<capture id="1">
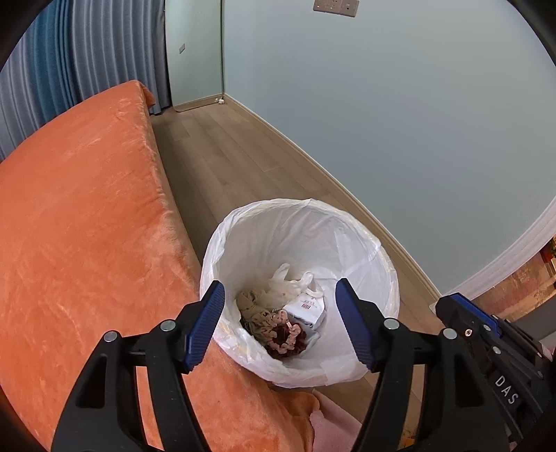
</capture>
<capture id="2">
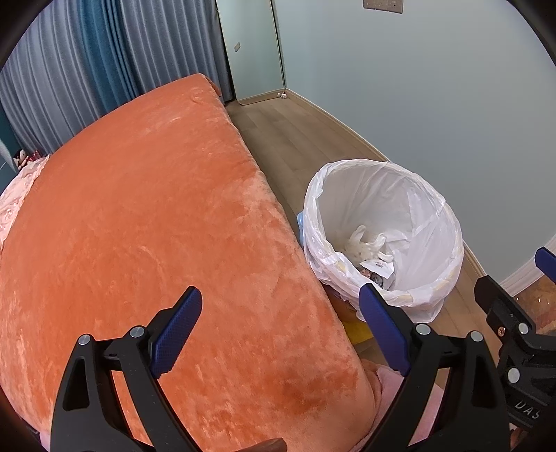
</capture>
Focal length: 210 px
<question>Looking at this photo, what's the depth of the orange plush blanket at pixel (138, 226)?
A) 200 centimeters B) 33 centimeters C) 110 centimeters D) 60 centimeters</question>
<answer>B)</answer>
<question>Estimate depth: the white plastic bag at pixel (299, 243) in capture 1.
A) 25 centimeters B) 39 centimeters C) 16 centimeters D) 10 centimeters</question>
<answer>B)</answer>
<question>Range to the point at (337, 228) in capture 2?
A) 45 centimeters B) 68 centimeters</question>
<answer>A)</answer>
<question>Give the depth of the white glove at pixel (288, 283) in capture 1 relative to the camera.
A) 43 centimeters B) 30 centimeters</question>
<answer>A)</answer>
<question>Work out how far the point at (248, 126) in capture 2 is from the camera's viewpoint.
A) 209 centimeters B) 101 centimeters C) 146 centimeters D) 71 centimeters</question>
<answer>C)</answer>
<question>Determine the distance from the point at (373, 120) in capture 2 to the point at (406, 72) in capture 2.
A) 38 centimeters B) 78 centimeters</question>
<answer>A)</answer>
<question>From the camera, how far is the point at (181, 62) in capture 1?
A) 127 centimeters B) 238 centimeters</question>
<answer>A)</answer>
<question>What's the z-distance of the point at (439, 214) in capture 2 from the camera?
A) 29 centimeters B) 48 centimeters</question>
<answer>A)</answer>
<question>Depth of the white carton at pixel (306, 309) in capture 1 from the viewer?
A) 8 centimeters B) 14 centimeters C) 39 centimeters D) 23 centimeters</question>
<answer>C)</answer>
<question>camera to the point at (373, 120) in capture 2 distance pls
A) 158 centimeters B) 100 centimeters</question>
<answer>B)</answer>
